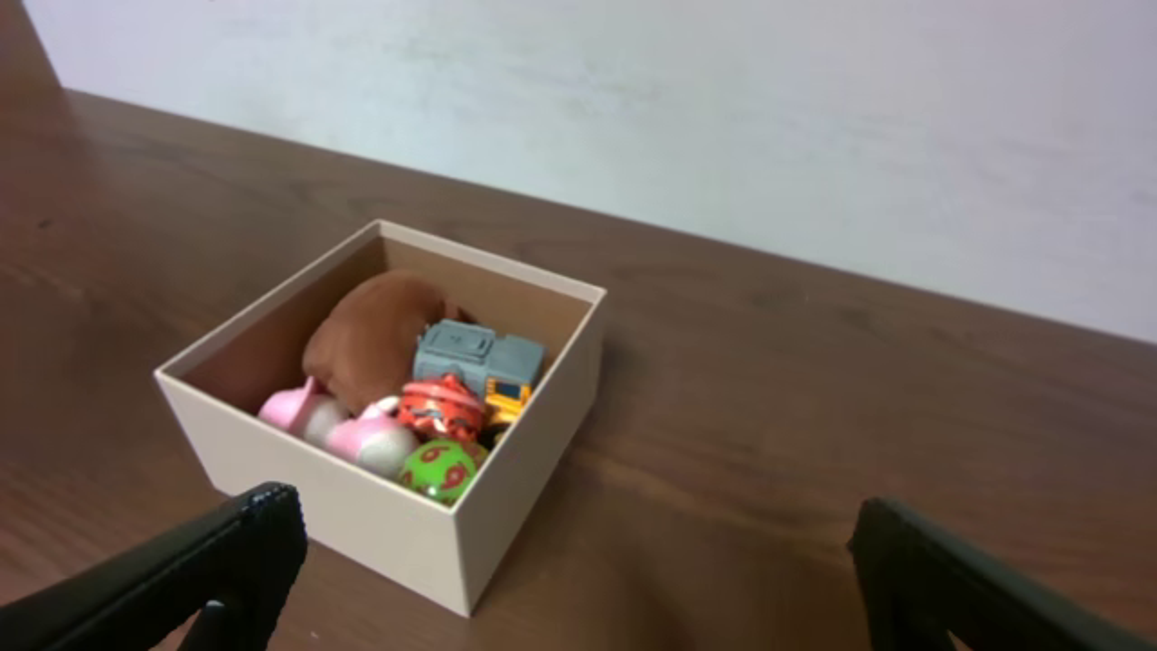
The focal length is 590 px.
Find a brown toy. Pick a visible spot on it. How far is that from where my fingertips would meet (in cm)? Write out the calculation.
Where the fingertips would meet: pixel (572, 538), depth: about 9.5 cm
Brown toy: pixel (364, 344), depth: about 36.2 cm
Forward = object depth - fingertip depth = 36.2 - 9.5 = 26.7 cm
Right of the fingertips: about -12.9 cm
Down from the fingertips: about -2.2 cm
Straight-line distance = sqrt(forward^2 + right^2 + down^2) = sqrt(26.7^2 + (-12.9)^2 + (-2.2)^2) = 29.7 cm
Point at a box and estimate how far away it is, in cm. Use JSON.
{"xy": [431, 545], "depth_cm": 27.8}
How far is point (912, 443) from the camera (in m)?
0.43
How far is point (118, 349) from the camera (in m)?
0.46
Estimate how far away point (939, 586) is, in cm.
7.5
